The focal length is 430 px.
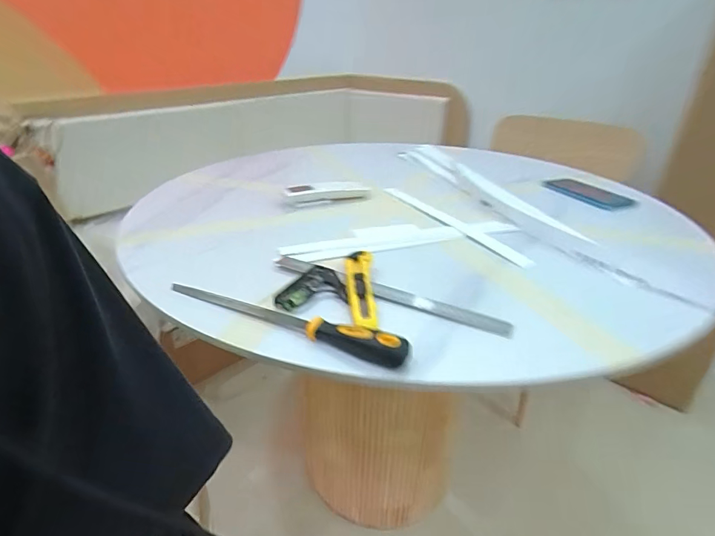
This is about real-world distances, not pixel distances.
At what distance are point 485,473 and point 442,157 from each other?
3.247ft

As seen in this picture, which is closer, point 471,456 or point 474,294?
point 474,294

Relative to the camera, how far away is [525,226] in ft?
2.304

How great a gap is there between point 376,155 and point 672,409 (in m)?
1.203

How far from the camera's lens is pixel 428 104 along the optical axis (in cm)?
191.0

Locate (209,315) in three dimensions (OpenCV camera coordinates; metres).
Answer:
(-0.178, 0.056, 0.501)

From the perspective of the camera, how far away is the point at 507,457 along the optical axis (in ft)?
4.561

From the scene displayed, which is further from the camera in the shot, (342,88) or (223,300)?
(342,88)

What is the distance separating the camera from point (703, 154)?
141.1cm

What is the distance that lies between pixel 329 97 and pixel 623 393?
167.5 centimetres

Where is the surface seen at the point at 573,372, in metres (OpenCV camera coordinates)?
(0.203, 0.099, 0.421)

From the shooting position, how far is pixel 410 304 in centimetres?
51.2

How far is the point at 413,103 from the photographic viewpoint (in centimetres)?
193.7

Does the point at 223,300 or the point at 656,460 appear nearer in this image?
the point at 223,300

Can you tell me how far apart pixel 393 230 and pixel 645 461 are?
3.562ft

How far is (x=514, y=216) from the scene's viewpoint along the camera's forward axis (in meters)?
0.729

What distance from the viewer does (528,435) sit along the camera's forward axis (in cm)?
138.7

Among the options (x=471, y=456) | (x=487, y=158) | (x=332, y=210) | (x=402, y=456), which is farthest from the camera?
(x=471, y=456)

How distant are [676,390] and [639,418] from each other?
0.512ft

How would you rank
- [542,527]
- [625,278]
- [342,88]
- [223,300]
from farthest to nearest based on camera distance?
[342,88]
[542,527]
[625,278]
[223,300]

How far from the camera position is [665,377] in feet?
4.304

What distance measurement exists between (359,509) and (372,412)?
303 mm

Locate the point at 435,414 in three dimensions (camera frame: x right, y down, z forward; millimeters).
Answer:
(147, 280, 835)
